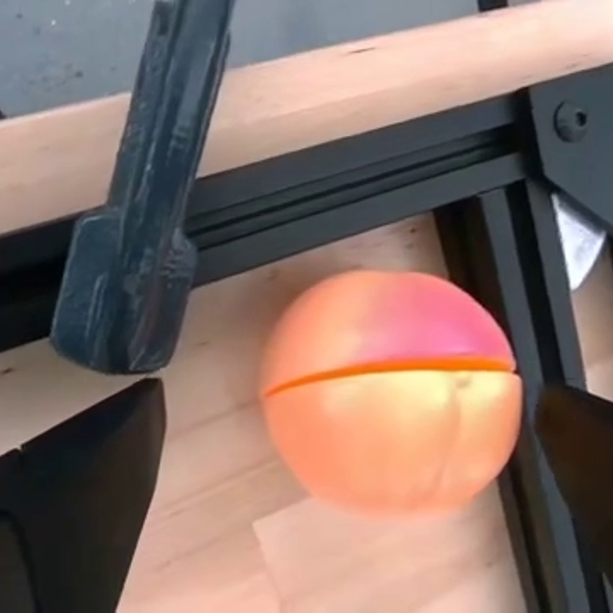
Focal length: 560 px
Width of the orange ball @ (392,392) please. 5.0 centimeters.
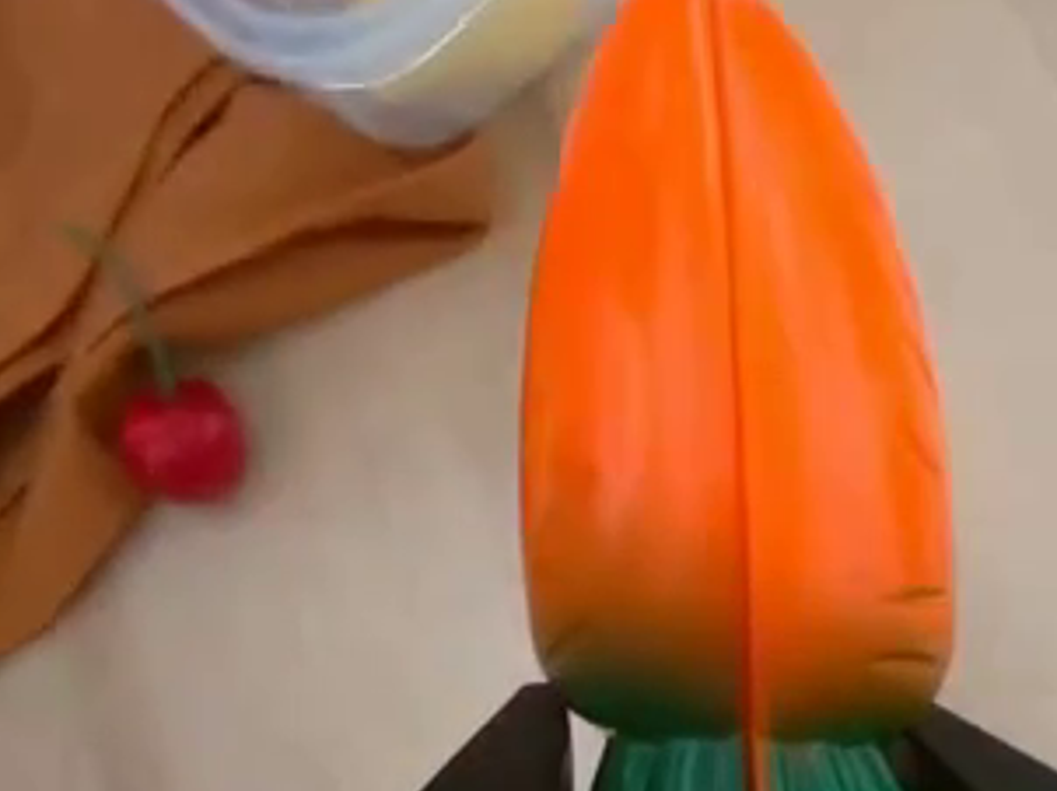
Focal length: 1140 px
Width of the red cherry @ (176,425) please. 2.3 centimeters.
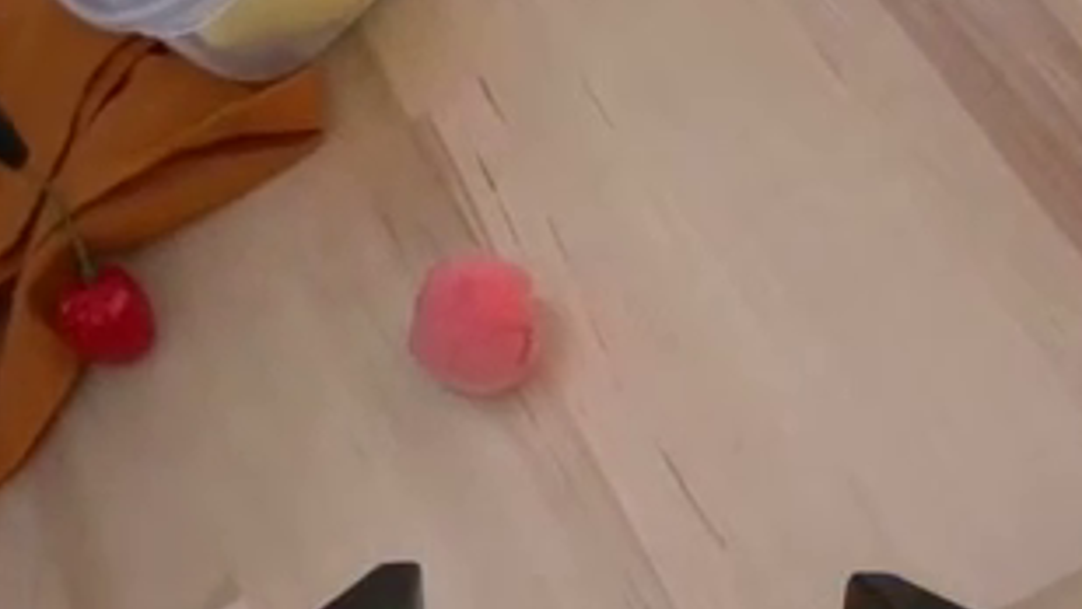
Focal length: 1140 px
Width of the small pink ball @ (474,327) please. 2.9 centimeters.
